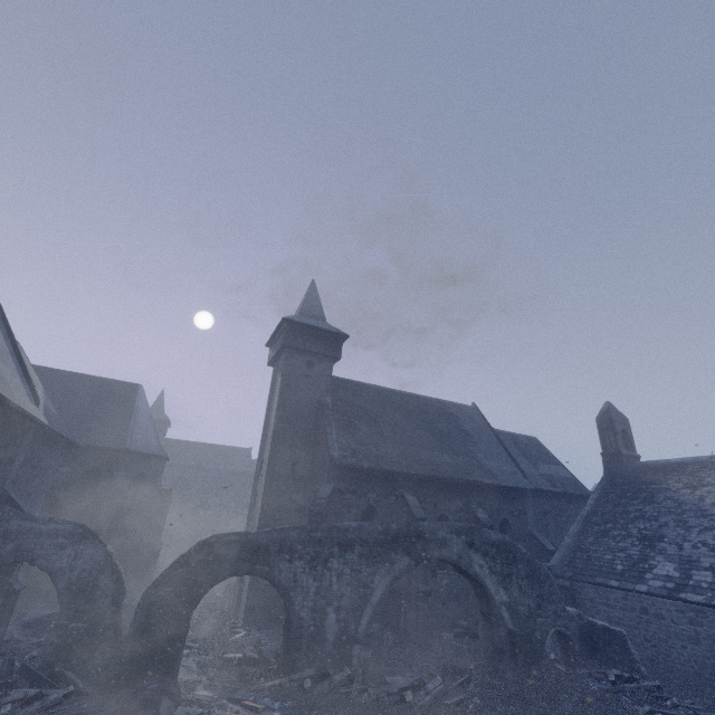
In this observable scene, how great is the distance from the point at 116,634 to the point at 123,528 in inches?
476

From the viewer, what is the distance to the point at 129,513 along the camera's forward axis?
2114 centimetres

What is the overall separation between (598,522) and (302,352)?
19.2m

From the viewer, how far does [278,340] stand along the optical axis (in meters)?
22.3

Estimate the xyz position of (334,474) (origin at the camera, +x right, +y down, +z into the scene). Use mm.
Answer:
(-1104, 5628, 17234)

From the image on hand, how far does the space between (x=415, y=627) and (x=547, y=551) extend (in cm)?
905

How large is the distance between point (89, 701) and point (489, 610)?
1256 centimetres

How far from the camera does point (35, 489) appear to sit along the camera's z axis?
608 inches

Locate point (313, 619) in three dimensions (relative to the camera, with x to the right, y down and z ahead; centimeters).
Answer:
(-139, 828, 1130)

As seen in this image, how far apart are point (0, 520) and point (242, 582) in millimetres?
11115

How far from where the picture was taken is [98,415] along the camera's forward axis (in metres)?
21.9

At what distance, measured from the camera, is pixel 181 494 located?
35.9 meters

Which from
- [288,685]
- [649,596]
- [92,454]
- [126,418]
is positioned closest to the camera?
[288,685]

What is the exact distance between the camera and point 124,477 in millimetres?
20391

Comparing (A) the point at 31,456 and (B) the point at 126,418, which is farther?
(B) the point at 126,418

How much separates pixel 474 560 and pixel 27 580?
763 inches

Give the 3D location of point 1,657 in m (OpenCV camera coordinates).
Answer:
(-10.71, 9.03, 10.76)

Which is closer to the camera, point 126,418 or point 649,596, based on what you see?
point 649,596

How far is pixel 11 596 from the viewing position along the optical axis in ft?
36.3

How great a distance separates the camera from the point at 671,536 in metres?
16.4

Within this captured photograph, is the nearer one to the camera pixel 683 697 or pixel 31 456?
pixel 683 697

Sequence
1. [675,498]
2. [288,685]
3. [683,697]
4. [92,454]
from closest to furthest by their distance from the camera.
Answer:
[288,685] < [683,697] < [675,498] < [92,454]

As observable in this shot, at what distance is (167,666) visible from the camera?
9.76 meters
